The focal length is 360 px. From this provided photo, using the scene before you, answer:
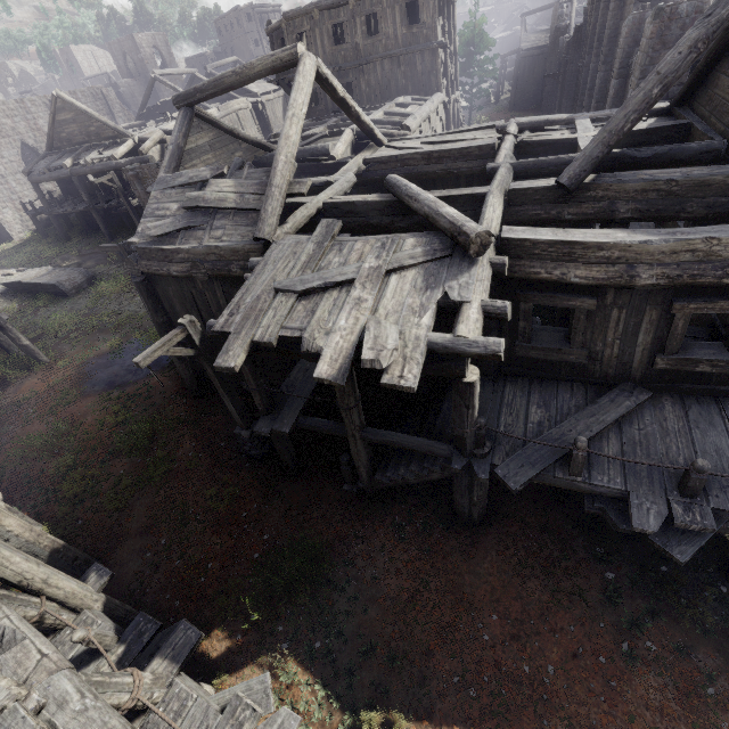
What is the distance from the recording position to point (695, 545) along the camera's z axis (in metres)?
5.42

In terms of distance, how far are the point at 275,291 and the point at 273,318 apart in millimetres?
746

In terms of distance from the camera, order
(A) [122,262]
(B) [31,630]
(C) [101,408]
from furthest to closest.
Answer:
(A) [122,262] → (C) [101,408] → (B) [31,630]

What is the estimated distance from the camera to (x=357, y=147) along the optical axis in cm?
1466

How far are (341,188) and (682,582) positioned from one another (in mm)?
12024

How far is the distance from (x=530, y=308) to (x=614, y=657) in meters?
6.23

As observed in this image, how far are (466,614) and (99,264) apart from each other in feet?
94.0

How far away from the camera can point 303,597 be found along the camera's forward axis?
746 cm

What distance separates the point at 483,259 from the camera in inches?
242

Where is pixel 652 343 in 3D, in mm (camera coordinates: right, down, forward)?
(5175, -379, 6559)

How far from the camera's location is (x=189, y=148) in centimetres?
1163

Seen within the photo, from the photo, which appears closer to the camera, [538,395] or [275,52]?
[538,395]

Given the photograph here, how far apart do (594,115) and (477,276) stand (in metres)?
9.80

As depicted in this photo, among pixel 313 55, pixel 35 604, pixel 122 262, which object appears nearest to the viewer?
pixel 35 604

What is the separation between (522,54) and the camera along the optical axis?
38406 millimetres

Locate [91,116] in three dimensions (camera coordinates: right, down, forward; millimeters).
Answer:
(-18115, -16451, 24203)

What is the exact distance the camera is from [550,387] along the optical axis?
7617 mm

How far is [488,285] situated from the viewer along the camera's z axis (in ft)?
19.4

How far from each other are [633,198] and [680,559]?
6546 mm

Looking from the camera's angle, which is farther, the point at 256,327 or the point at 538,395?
the point at 538,395

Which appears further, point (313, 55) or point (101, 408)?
point (101, 408)

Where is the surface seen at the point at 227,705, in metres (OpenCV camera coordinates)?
(-2.09, 5.20, 5.56)

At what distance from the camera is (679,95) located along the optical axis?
9992mm
